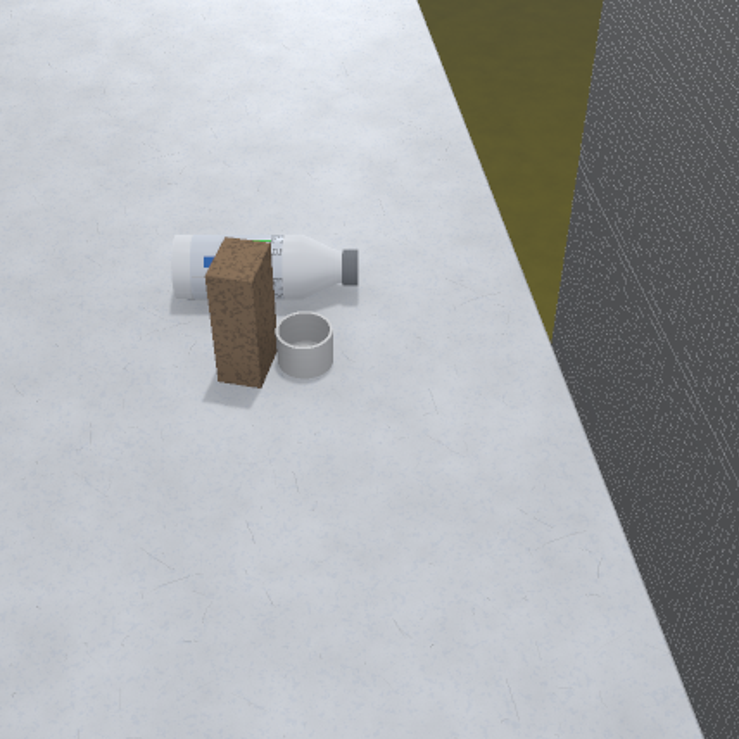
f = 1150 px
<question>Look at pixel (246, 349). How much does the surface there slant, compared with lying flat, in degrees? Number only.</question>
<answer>90</answer>
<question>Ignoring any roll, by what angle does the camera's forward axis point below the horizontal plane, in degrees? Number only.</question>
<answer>43</answer>
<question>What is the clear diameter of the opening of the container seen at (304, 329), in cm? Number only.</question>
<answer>4</answer>
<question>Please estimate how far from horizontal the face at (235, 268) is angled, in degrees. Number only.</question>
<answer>0</answer>
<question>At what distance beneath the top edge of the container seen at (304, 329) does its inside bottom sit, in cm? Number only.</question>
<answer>3</answer>
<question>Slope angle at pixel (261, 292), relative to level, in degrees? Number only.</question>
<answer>90</answer>
